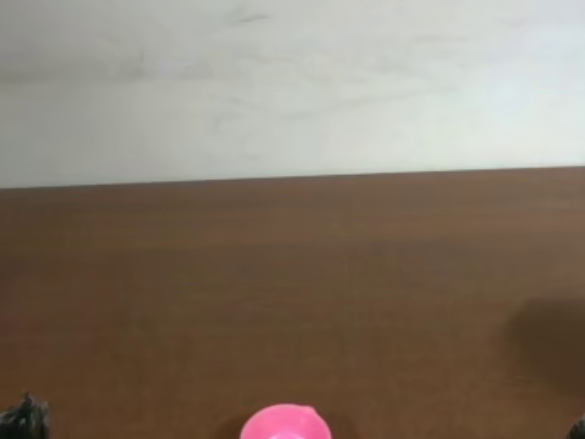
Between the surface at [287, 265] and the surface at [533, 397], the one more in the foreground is the surface at [533, 397].
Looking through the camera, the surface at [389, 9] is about 55.2 centimetres away.
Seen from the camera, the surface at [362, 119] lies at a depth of 60.2 centimetres.
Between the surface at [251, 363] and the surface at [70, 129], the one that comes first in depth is the surface at [251, 363].
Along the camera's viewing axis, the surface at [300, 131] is 60.9 centimetres out.
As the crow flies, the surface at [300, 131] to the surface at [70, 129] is 24.9 centimetres.
